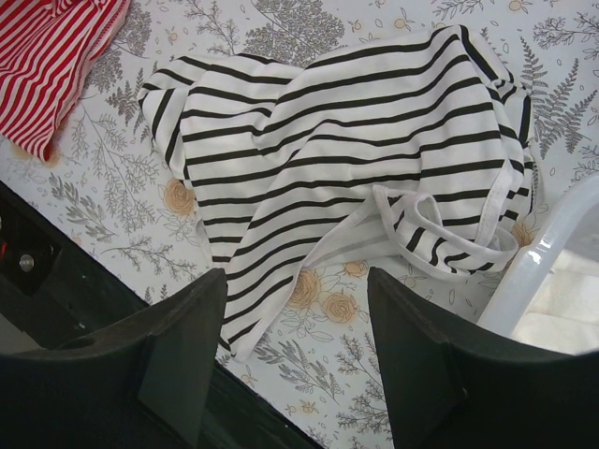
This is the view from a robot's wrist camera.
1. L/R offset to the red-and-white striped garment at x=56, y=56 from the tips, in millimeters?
256 mm to the left.
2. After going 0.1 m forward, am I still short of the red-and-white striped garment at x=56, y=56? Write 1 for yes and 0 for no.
1
